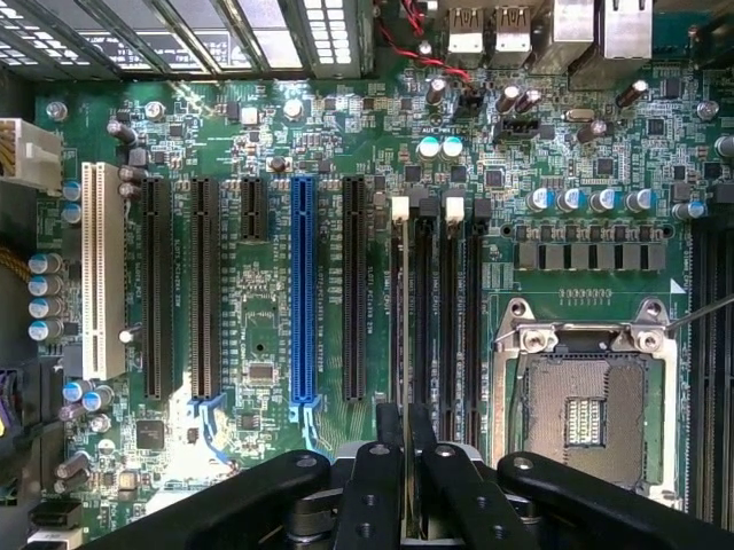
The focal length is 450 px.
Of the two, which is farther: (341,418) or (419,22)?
(341,418)

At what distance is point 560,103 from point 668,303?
9.4 cm

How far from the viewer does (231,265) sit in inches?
7.46

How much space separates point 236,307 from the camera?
190 millimetres

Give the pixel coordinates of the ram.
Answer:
[404, 344]

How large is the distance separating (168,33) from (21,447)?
146mm

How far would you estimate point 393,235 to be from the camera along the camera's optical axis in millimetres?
184

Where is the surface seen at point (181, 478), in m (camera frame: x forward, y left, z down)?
(0.191, 0.079, 0.085)

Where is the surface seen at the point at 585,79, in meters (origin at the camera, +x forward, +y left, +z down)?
(0.178, -0.087, -0.080)

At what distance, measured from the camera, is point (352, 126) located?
0.614 ft

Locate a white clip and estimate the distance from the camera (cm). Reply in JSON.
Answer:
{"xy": [401, 209], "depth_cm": 16.9}

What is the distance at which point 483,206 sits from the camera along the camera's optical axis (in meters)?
0.17

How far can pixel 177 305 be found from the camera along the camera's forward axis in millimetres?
189

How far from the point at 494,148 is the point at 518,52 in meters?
0.04

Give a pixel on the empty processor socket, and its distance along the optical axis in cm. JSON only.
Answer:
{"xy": [585, 401], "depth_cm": 18.5}

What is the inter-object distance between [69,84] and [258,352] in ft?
0.46

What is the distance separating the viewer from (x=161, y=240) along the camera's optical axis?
0.599ft

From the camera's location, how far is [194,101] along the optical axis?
0.19 meters
